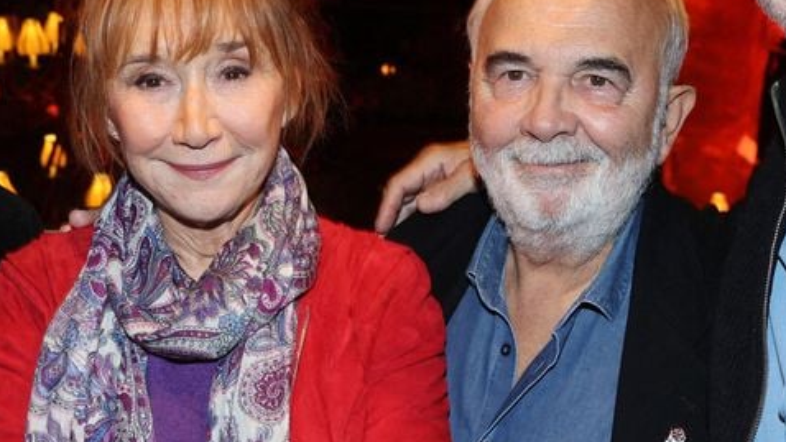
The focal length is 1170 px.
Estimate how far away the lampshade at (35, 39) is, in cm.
791.0
